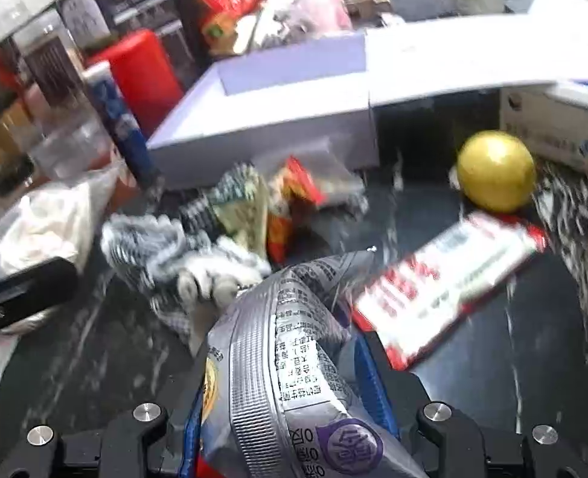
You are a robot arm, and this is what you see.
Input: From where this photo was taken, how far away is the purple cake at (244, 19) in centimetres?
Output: can't see any purple cake
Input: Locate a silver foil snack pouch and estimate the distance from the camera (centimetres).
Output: (294, 373), 8.0 centimetres
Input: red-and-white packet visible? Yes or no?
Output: yes
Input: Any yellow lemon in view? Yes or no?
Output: yes
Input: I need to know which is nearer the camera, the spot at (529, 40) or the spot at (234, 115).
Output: spot at (529, 40)
